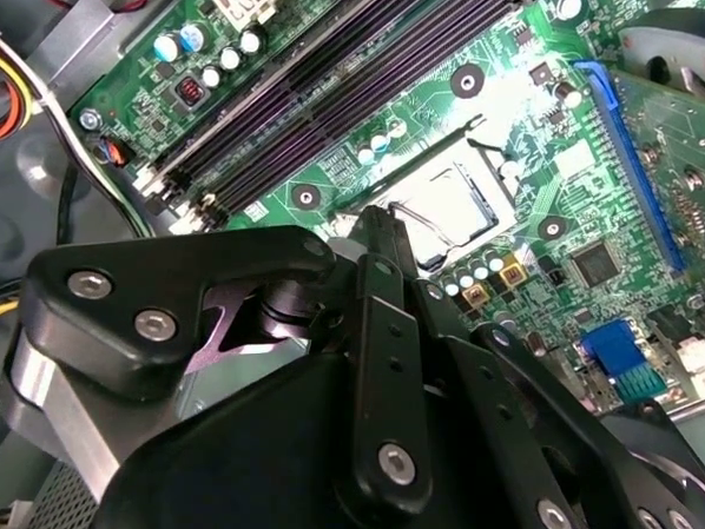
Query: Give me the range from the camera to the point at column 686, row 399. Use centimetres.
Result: 21.6 cm
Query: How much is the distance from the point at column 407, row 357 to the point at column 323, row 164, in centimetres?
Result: 11.6 cm
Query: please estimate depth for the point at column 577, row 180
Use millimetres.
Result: 191 mm
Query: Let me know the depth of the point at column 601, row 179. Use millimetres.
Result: 191 mm
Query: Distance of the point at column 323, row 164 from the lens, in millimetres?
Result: 185 mm
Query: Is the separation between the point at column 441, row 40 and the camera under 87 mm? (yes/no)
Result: no
